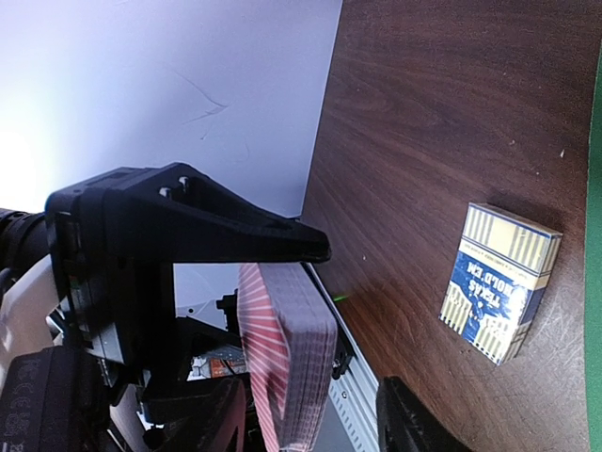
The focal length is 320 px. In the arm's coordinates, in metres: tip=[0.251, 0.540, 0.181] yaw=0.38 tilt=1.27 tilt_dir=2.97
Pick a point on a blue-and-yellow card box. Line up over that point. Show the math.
Blue-and-yellow card box: at (506, 253)
Where the gripper would land: (310, 394)
Gap right in the picture ≈ -0.026 m, ignoring height (the point only appears right of the landing spot because of the viewpoint)
Gap up in the picture ≈ 0.043 m
Picture right, in the arm's axes = (cos(yaw), sin(yaw)) = (cos(0.38), sin(0.38)) = (0.929, 0.371)
Picture up, in the arm's axes = (-sin(yaw), cos(yaw)) = (-0.371, 0.929)
Move = gap right × picture right + gap up × picture up = -0.026 × (0.929, 0.371) + 0.043 × (-0.371, 0.929) = (-0.040, 0.030) m
Target = tip + move = (0.251, 0.540) + (-0.040, 0.030) = (0.211, 0.570) m
Distance to move = √((-0.040)² + 0.030²) = 0.050 m
Lined up already (within 0.02 m)? 0.050 ≥ 0.02, so no
